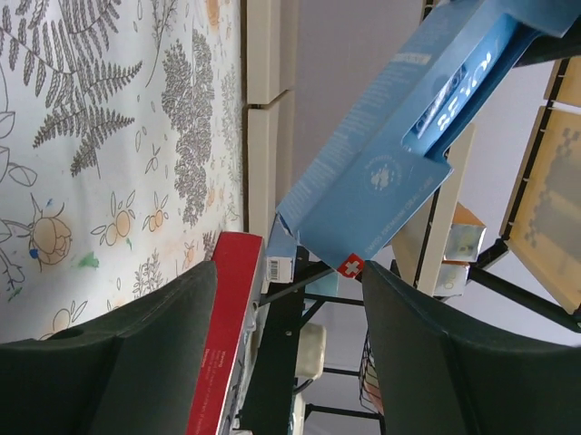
(1) Report the depth value at the spot at pixel (395,222). (in centimeters)
Solution: 15.3 centimeters
(2) Which is further into the scene, the spot at pixel (253,136) or the spot at pixel (192,73)?
Solution: The spot at pixel (253,136)
(3) How far is the spot at pixel (290,28) from me, looking through this camera? (in centimeters)
Solution: 47.8 centimeters
(4) Tell me the distance from the camera to the spot at pixel (468,376). (in centimeters)
Solution: 5.7 centimeters
